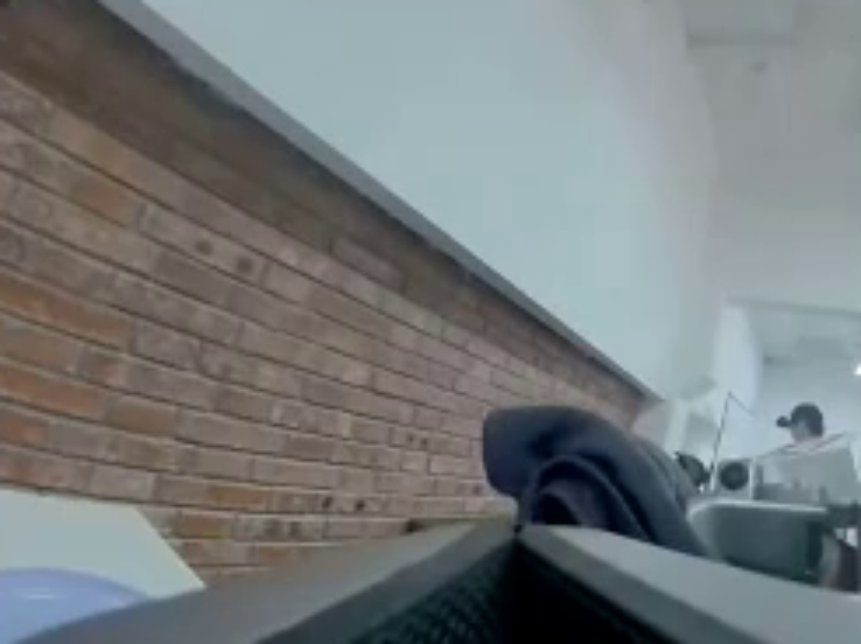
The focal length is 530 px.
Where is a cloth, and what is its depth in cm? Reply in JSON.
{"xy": [561, 463], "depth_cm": 21.1}
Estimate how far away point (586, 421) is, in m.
0.22
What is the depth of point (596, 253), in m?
1.83
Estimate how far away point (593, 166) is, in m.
1.72
